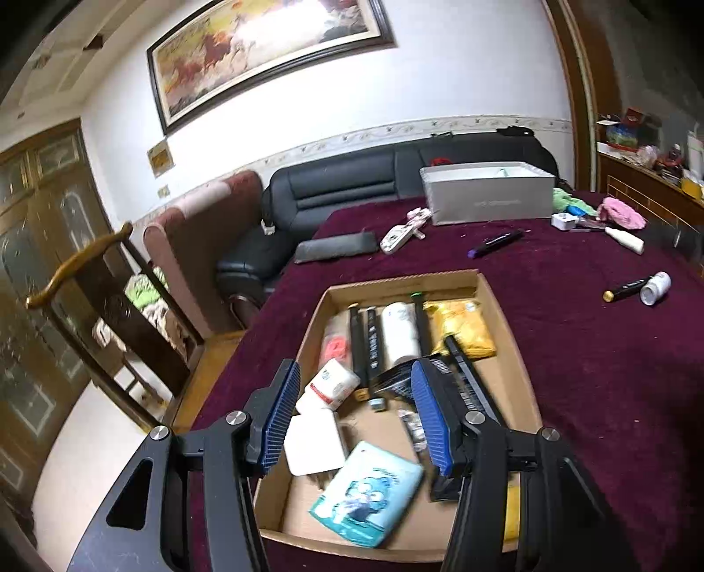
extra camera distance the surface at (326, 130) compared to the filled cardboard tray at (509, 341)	1.281 m
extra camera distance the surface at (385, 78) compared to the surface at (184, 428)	0.701 m
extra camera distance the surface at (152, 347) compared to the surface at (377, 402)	0.379 m
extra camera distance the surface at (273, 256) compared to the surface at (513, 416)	1.128 m
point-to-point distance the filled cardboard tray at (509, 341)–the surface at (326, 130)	1.729 m
